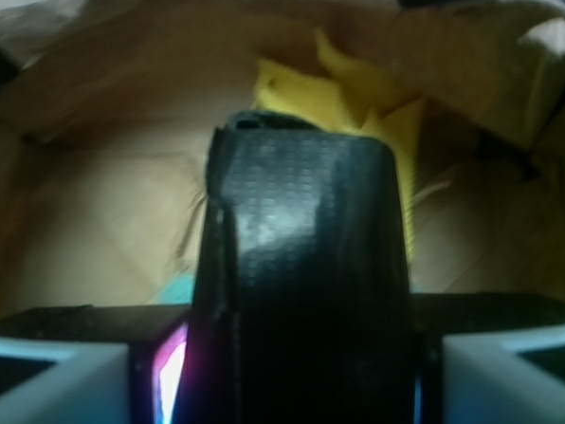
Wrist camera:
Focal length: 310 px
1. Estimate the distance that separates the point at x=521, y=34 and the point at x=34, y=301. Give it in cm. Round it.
approx 23 centimetres
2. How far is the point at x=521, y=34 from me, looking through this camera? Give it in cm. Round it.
Roughly 7 centimetres from the viewpoint.
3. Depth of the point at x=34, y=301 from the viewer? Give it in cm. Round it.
It's about 16 centimetres away.
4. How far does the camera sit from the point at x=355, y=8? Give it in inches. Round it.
The depth is 4 inches.
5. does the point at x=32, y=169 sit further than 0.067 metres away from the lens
yes
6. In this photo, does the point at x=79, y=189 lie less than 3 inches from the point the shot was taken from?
no
